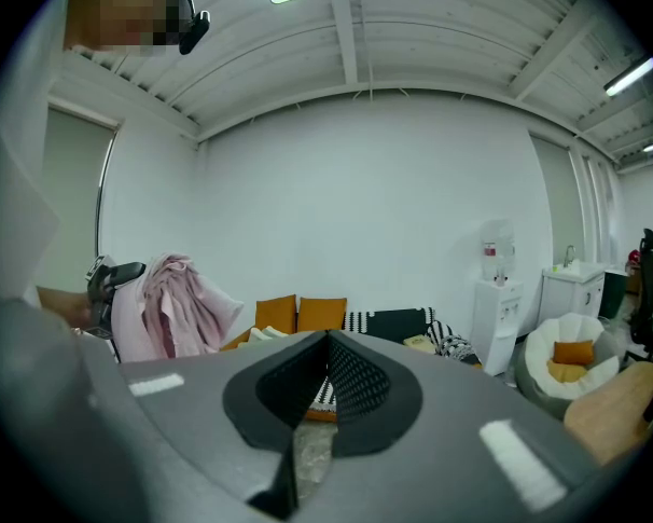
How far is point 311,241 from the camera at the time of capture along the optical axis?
1542 mm

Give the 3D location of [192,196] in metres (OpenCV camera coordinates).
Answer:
(-1.883, -0.887, 1.807)

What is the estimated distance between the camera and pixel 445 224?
1.252m

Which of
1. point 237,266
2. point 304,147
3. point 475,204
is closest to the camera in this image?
point 475,204

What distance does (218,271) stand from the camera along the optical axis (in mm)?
1852

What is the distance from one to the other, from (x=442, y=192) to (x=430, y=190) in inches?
4.66

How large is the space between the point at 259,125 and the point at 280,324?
231.3 centimetres

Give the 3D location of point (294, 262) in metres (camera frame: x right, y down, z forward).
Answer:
(-0.317, 0.011, 1.601)

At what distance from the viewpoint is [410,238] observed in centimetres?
134.1

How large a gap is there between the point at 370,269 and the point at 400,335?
0.662m

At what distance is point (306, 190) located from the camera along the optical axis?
1.513 meters

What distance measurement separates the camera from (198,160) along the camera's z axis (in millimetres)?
1771

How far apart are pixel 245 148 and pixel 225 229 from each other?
1.036 meters

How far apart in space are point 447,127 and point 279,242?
214.0cm

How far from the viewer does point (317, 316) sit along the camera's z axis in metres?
1.445

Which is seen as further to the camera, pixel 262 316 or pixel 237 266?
pixel 237 266

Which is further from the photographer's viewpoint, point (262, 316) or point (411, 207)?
point (262, 316)

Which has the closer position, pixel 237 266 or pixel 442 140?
pixel 442 140

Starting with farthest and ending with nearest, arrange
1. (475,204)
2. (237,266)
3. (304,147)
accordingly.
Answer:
(237,266) > (304,147) > (475,204)

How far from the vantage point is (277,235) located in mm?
1619

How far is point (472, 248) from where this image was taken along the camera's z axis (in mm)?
1202

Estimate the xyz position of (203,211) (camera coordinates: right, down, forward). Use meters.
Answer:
(-1.677, -0.658, 1.850)

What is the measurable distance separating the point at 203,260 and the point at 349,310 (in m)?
1.986
